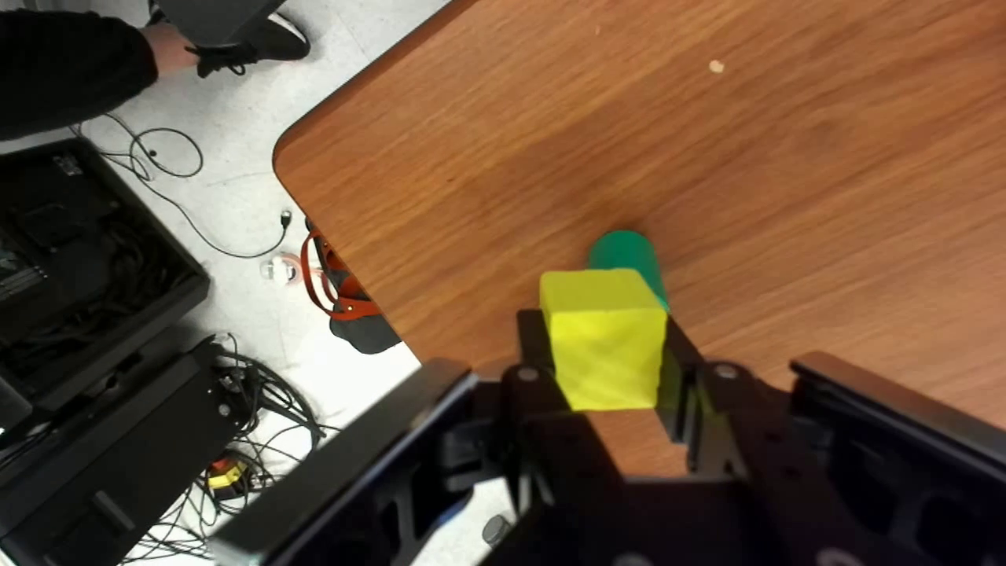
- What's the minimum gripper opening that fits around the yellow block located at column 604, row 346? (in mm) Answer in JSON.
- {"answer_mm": 31}
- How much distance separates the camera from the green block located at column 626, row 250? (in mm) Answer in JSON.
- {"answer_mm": 237}
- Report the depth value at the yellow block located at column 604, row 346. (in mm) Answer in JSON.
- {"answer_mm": 147}
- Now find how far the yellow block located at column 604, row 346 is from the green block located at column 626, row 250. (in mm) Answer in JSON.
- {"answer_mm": 98}
